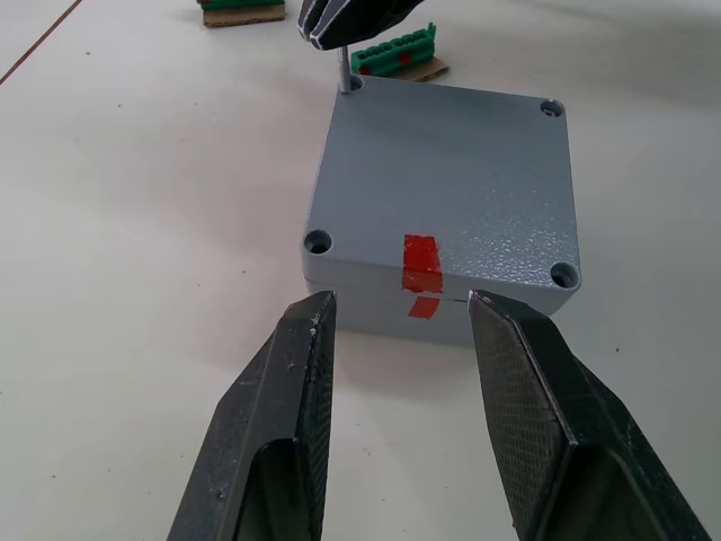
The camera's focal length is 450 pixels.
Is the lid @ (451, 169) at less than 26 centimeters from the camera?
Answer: Yes.
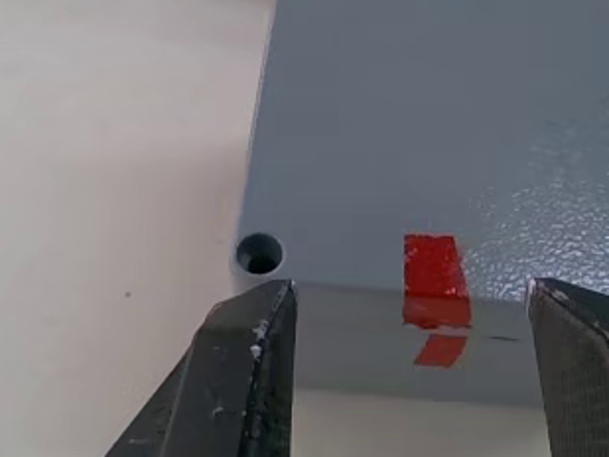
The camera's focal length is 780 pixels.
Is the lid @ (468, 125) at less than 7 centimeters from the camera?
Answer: No.
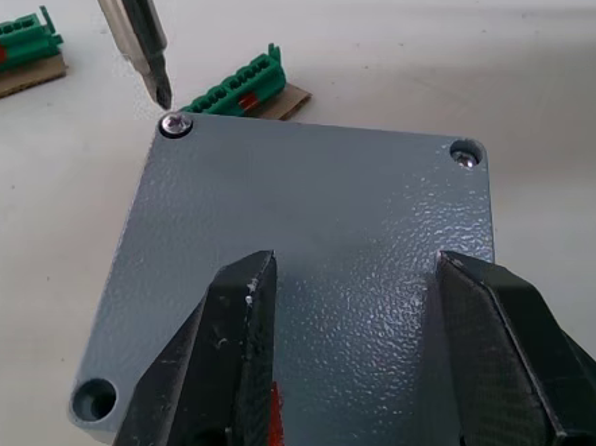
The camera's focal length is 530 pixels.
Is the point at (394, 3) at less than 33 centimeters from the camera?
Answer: Yes.
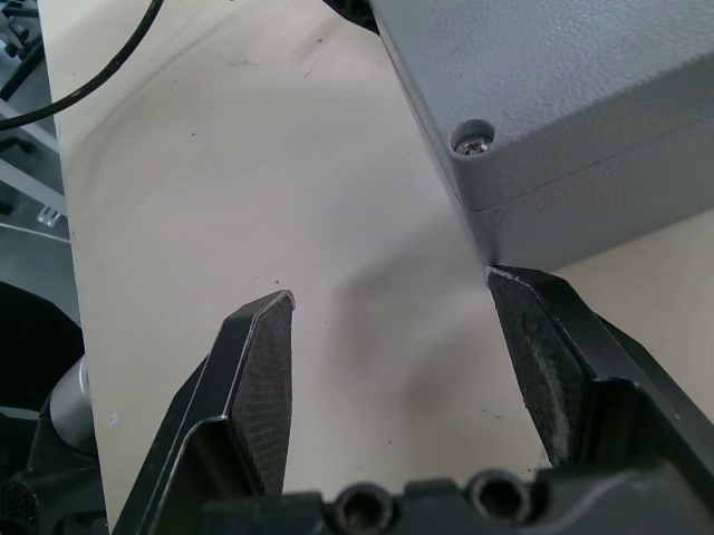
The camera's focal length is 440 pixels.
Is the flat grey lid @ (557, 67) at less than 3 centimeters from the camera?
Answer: No.
